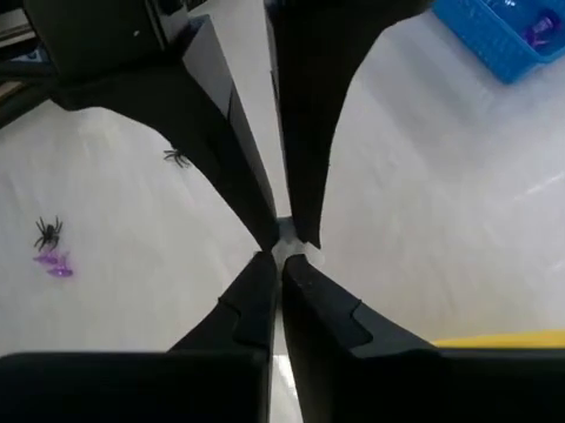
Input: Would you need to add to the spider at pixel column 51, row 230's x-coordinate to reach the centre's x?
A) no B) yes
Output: B
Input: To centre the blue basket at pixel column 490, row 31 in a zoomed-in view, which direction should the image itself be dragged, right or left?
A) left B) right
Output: A
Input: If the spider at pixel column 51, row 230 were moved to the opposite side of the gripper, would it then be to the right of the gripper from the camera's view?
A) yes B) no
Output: A
